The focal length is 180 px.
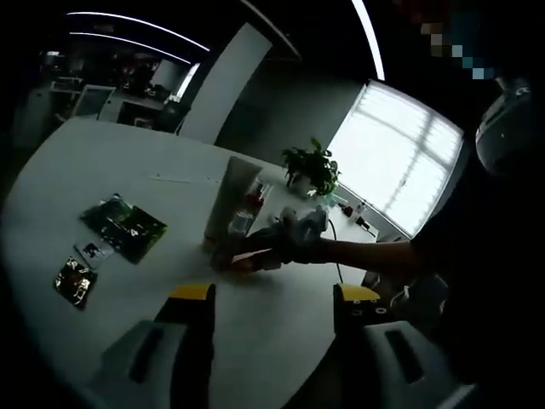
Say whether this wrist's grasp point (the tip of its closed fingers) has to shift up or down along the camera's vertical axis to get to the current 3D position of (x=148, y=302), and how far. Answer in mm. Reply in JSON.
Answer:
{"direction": "down", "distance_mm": 79}

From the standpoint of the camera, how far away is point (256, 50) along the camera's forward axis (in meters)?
2.236

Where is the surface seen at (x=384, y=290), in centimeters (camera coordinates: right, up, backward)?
(131.4, -103.3, -171.2)

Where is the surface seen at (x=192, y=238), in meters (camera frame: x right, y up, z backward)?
(-0.167, -0.067, -0.330)

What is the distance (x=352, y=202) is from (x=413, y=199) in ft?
2.964

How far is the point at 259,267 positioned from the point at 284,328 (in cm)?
12.0

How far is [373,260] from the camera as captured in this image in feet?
1.036

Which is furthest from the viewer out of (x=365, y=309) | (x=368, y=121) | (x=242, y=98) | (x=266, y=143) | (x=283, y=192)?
(x=242, y=98)

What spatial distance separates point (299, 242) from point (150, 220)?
29.0cm

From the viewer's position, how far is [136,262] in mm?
203

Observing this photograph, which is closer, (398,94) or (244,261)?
(244,261)

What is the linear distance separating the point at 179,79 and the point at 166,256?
6.475 m

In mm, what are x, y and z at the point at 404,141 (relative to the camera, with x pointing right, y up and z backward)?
(1787, 890, -1928)

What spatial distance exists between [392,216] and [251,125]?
294.0 cm

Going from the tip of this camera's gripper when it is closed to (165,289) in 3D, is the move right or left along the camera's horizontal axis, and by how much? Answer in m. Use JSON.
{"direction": "left", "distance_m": 0.156}

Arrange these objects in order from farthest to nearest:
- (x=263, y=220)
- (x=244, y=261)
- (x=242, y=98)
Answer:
1. (x=242, y=98)
2. (x=263, y=220)
3. (x=244, y=261)

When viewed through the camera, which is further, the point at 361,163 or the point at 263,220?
the point at 361,163

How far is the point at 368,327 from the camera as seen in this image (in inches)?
2.40

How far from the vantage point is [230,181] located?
27.3cm

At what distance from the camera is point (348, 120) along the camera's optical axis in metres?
2.366

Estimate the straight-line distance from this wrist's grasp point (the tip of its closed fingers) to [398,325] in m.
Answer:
0.092

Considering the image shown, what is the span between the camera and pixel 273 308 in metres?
0.280

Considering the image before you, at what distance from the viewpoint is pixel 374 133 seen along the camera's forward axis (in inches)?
85.80

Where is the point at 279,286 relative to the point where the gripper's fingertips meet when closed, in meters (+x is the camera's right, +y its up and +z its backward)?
(0.010, -0.115, -0.214)

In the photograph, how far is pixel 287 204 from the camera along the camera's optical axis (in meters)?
0.843

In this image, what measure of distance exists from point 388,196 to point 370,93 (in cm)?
164.5

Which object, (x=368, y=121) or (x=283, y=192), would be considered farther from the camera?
(x=368, y=121)
